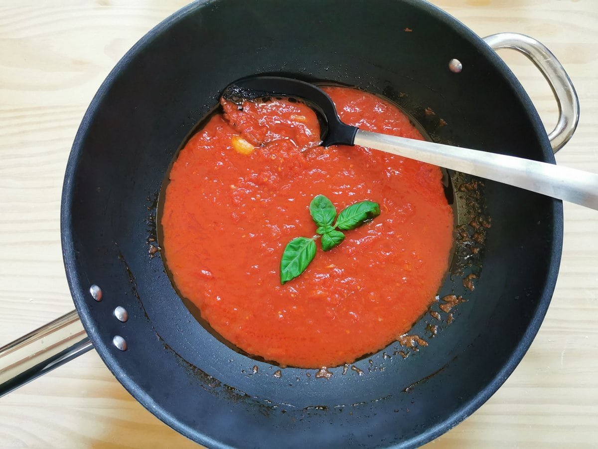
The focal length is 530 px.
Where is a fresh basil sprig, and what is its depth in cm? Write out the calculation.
Position in the image: (326, 230)
Edges: (280, 269), (373, 201)
Span in pixels = √((373 − 280)² + (269 − 201)²) = 115 px
Real span ≈ 7.5 cm
Depth = focal length × real span ÷ span in pixels = 530 × 7.5 ÷ 115 = 34.6 cm
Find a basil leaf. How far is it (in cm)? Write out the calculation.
Position in the image: (296, 258)
Edges: (280, 282), (309, 238)
Span in pixels = √((309 − 280)² + (282 − 238)²) = 53 px
Real span ≈ 3.4 cm
Depth = focal length × real span ÷ span in pixels = 530 × 3.4 ÷ 53 = 34.0 cm
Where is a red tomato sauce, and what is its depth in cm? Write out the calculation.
Position in the image: (271, 209)
Edges: (168, 185), (441, 281)
Span in pixels = √((441 − 168)² + (281 − 185)²) = 289 px
Real span ≈ 19.9 cm
Depth = focal length × real span ÷ span in pixels = 530 × 19.9 ÷ 289 = 36.5 cm
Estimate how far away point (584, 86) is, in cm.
37.5
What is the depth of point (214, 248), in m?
0.362
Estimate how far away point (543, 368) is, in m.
0.361
